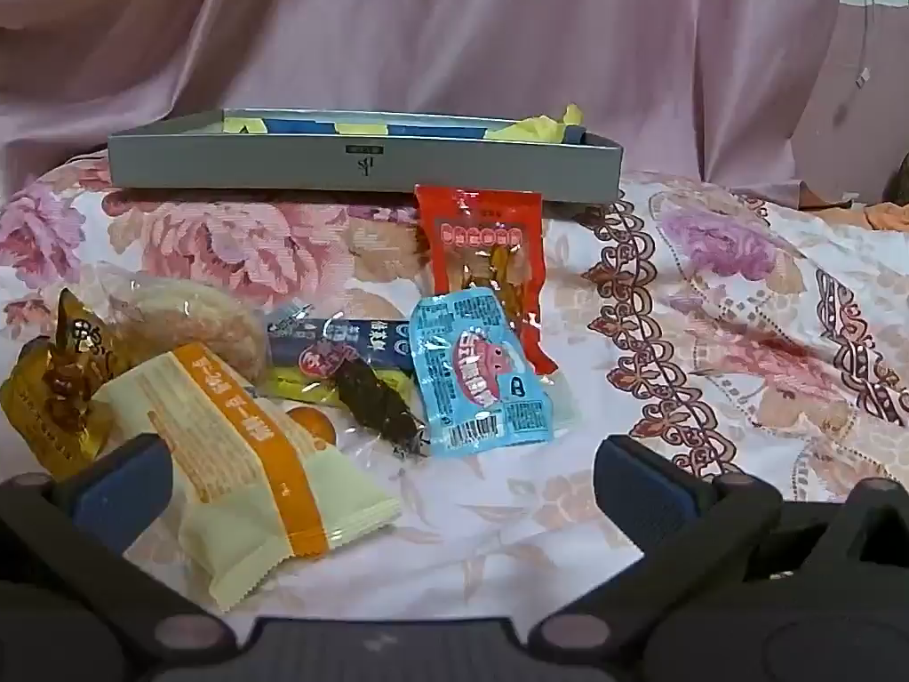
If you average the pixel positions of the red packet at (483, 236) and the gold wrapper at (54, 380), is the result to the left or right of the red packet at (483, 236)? left
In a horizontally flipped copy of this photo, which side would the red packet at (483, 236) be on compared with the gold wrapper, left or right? left
